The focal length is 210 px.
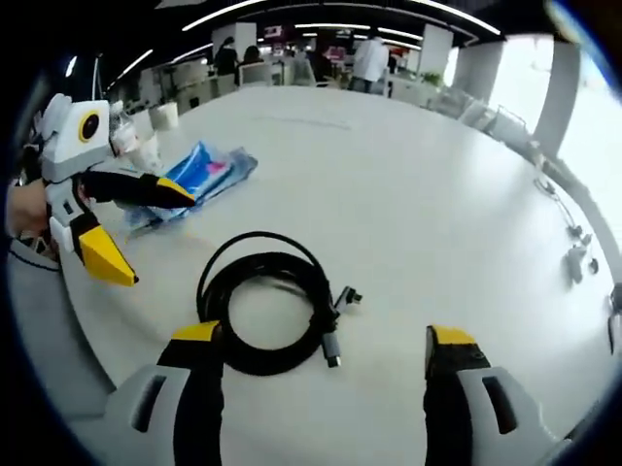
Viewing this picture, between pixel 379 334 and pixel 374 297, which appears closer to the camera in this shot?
pixel 379 334

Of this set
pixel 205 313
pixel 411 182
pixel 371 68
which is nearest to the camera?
pixel 205 313

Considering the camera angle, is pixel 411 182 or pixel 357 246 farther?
pixel 411 182

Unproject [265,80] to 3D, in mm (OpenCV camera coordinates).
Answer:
(-728, -2110, 2108)

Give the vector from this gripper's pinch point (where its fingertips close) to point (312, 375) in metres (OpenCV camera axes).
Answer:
(-0.017, 0.044, -0.004)

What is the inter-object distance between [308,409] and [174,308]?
0.467 feet

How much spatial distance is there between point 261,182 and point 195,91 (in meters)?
4.513

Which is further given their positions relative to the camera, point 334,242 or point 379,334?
point 334,242

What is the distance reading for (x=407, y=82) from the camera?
2035 mm

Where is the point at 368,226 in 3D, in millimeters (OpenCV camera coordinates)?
(53, -11, 220)

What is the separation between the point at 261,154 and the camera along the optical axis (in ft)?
1.049

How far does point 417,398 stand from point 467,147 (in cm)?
64.5

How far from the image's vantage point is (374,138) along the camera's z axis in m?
0.388

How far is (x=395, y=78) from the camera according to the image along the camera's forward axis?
2.023 meters

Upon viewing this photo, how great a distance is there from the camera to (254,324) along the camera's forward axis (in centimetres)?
14.7

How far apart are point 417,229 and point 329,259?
0.112 metres

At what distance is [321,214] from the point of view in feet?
0.751

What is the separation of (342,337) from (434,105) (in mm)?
3216

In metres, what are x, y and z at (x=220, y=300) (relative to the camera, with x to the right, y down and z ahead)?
(-0.081, 0.052, 0.147)

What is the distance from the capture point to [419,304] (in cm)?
16.2

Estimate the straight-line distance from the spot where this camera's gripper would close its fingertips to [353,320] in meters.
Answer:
0.032

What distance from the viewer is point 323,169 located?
0.291 meters

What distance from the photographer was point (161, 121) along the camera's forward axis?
47.1cm

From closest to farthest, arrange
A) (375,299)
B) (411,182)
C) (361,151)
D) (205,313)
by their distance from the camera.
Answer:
(205,313) → (375,299) → (411,182) → (361,151)

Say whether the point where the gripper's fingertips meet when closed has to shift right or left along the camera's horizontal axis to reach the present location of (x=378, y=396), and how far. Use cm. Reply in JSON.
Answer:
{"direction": "right", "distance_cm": 3.1}

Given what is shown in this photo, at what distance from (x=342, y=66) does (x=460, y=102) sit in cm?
172.7

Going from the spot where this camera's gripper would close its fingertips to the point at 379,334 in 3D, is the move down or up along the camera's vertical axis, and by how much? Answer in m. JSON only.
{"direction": "down", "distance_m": 0.022}
